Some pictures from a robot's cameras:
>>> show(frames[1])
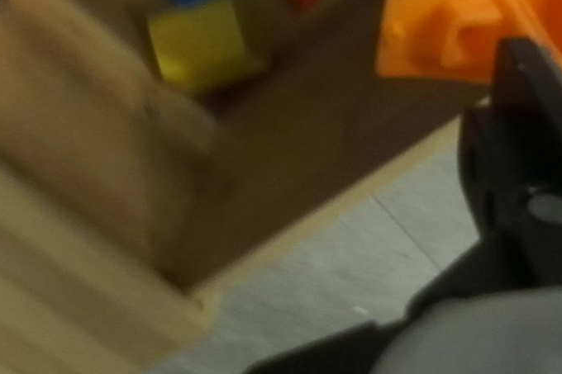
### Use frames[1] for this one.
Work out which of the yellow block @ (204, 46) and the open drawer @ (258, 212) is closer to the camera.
The open drawer is closer to the camera.

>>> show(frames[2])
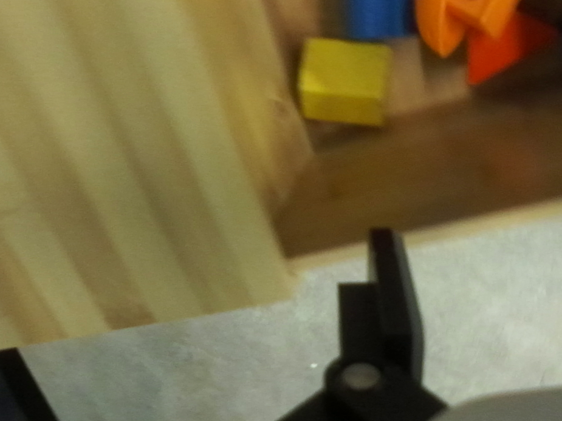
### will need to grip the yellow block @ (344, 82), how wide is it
About 4.2 centimetres.

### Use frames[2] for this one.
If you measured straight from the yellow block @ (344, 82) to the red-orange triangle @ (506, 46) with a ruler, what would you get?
About 7.5 centimetres apart.

